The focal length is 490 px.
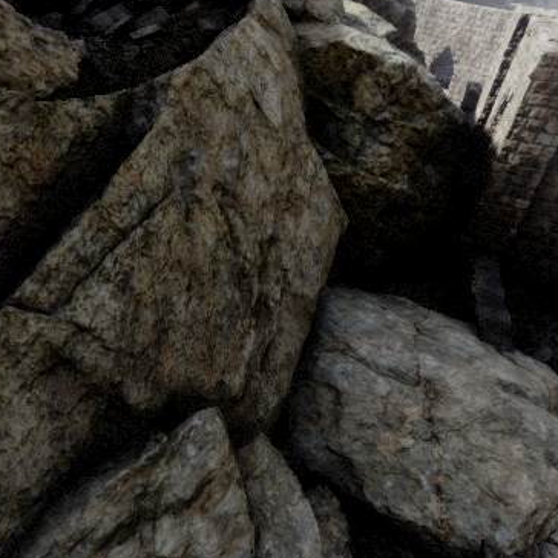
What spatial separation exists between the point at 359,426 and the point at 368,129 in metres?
7.98

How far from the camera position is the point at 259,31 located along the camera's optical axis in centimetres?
1003

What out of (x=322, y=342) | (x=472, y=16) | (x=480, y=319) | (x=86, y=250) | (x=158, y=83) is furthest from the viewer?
(x=472, y=16)

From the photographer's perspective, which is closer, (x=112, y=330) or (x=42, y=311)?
(x=42, y=311)

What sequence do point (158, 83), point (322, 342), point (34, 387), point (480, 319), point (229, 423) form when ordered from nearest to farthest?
point (34, 387) < point (158, 83) < point (229, 423) < point (322, 342) < point (480, 319)

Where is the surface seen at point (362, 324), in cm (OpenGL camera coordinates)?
(189, -102, -1192)

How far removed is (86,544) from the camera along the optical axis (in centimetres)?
567

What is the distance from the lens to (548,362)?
46.9ft

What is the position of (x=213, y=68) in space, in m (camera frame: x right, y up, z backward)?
(-1.21, 3.82, -8.54)

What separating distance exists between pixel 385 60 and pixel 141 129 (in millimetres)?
8428

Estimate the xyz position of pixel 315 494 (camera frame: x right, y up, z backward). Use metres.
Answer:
(0.58, -3.81, -9.16)

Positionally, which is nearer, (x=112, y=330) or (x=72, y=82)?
(x=112, y=330)

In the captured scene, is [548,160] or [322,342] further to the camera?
[548,160]

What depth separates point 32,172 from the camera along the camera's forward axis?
247 inches

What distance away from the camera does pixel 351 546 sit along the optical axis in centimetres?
927

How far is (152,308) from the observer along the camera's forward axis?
700cm

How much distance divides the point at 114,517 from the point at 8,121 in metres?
5.14

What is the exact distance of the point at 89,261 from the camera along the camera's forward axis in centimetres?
627

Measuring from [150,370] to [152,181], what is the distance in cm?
282

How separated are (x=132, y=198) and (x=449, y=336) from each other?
8.68 m

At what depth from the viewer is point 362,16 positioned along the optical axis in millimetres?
16524

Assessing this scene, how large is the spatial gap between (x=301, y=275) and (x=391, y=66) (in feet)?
22.1

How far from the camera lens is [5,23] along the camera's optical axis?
19.7ft
